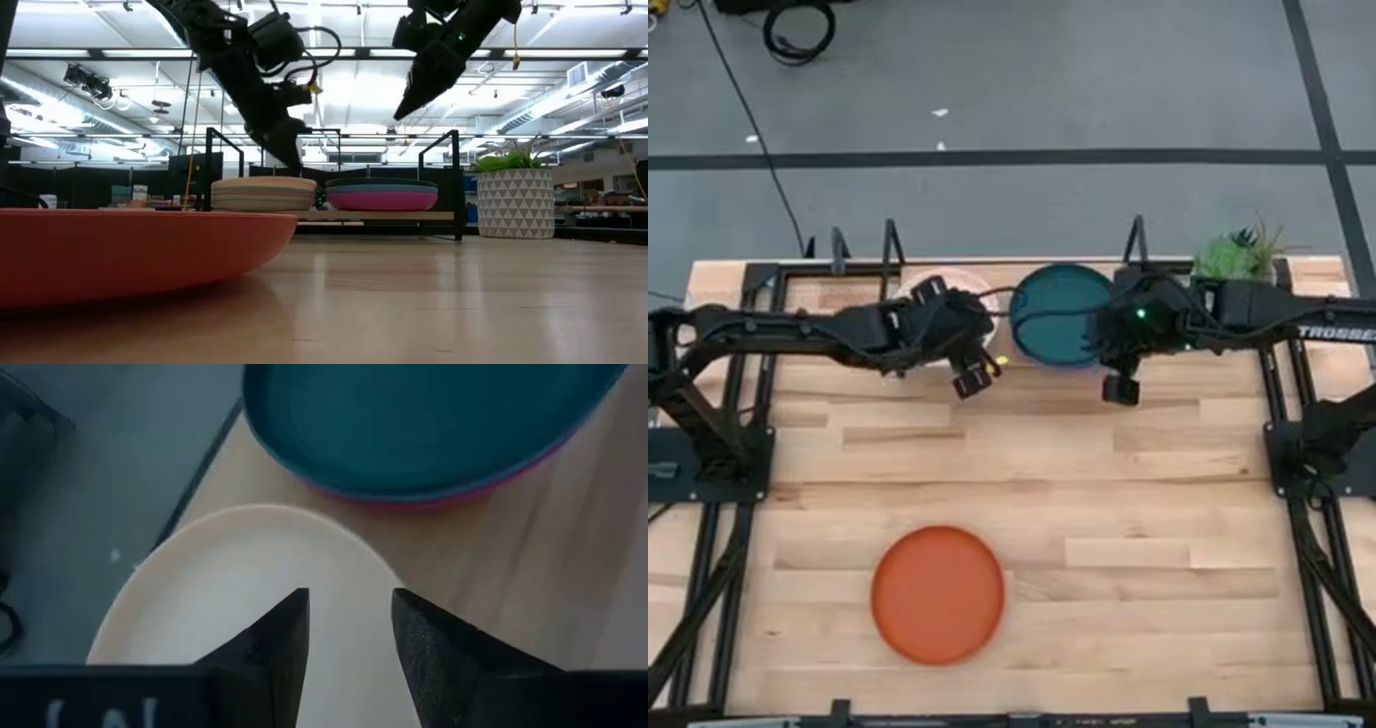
> State whether the cream plate @ x=254, y=597 appears left or right of the gripper.
[A] left [B] right
[A] left
> I'd like the distance from the camera to the cream plate @ x=254, y=597.
[A] 7.4 inches [B] 14.3 inches
[A] 7.4 inches
